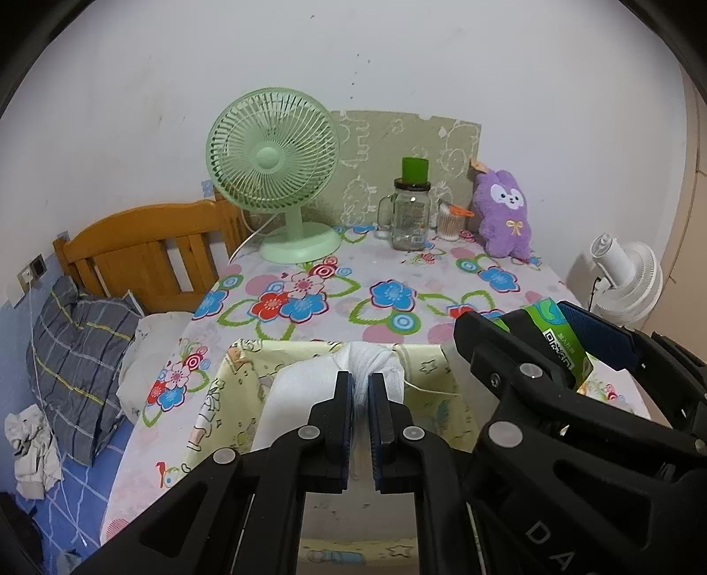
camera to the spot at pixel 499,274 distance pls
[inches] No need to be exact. I'd estimate 19 in.
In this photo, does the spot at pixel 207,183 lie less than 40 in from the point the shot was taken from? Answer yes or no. Yes.
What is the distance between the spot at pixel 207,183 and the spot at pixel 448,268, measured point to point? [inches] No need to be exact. Around 23 in.
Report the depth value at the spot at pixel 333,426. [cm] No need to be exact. The spot at pixel 333,426 sits about 8 cm away.
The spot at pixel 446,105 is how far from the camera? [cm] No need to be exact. It's about 45 cm away.
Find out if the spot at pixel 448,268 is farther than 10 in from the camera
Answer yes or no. Yes.
